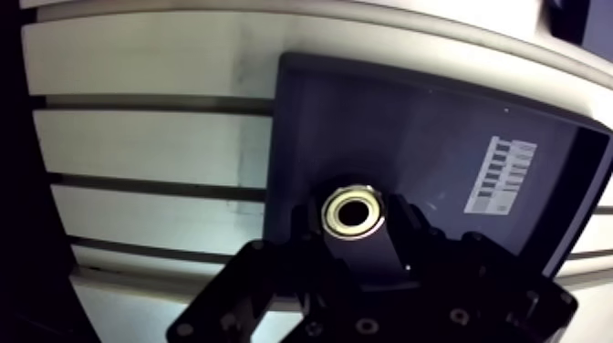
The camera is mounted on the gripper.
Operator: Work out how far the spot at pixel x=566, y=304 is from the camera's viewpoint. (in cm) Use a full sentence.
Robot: The spot at pixel x=566, y=304 lies at roughly 8.4 cm from the camera.
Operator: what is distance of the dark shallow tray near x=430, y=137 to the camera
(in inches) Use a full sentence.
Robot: The camera sees the dark shallow tray near x=430, y=137 at a depth of 6.6 in.
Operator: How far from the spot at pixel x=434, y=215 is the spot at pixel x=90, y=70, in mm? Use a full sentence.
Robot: Taking depth into account, the spot at pixel x=90, y=70 and the spot at pixel x=434, y=215 are 204 mm apart.
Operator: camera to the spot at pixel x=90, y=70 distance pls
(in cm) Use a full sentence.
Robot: The z-distance from the camera to the spot at pixel x=90, y=70 is 15.1 cm.
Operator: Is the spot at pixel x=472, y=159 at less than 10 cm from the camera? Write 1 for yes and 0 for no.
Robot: 0
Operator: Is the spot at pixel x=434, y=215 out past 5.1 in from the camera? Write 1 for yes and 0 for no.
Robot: 1
